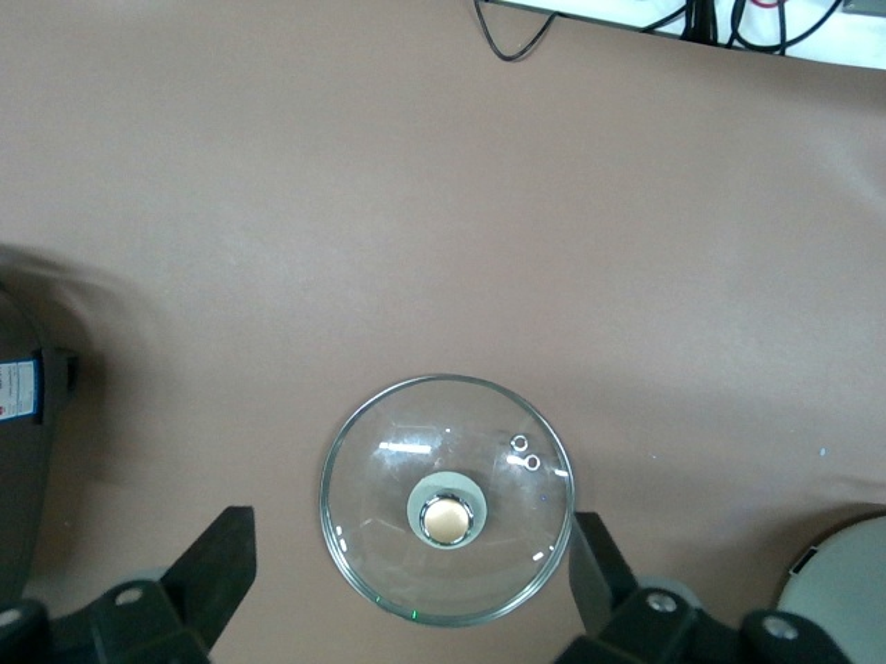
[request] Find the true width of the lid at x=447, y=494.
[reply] ~24.1 centimeters
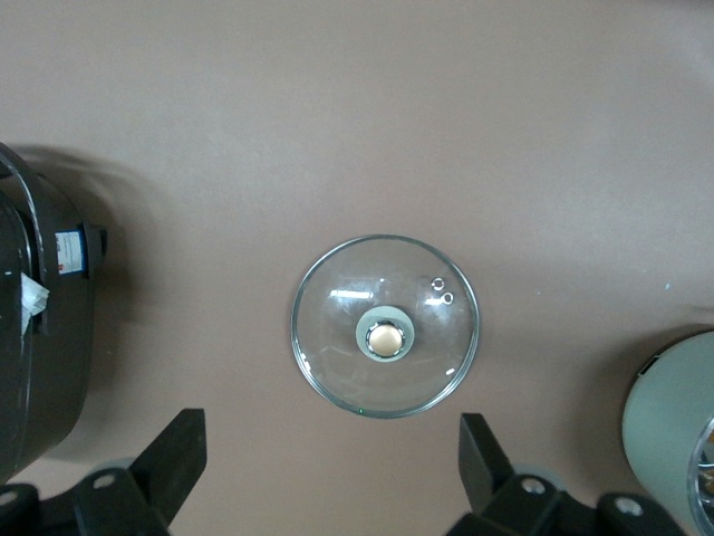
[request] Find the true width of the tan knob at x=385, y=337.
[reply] ~4.1 centimeters
